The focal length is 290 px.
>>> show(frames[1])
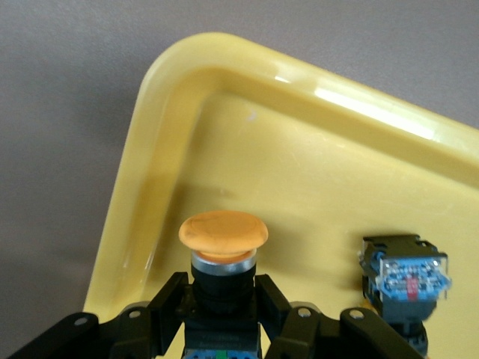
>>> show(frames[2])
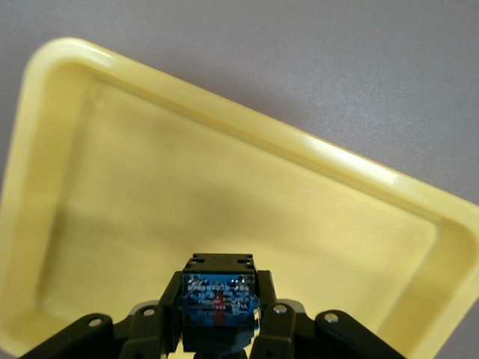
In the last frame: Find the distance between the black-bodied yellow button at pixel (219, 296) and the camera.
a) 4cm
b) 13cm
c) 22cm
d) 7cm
b) 13cm
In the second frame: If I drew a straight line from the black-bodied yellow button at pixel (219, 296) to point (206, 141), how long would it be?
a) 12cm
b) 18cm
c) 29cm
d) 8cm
a) 12cm
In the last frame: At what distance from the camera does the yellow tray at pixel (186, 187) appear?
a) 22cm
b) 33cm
a) 22cm
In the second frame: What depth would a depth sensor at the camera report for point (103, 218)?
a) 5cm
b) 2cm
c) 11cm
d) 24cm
d) 24cm
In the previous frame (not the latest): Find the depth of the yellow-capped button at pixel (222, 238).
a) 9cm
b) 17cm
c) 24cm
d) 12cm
d) 12cm
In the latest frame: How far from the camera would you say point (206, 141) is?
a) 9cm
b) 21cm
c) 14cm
b) 21cm
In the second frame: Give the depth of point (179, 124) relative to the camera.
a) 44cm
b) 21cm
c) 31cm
b) 21cm
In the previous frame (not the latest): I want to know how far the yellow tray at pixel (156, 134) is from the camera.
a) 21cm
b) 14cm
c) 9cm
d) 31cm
b) 14cm
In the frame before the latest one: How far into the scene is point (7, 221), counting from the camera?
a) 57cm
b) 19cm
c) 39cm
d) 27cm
b) 19cm
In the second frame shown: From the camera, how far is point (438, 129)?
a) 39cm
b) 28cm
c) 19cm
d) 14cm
c) 19cm
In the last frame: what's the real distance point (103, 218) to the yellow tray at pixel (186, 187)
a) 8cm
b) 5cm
a) 8cm
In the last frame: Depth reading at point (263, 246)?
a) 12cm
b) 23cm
b) 23cm
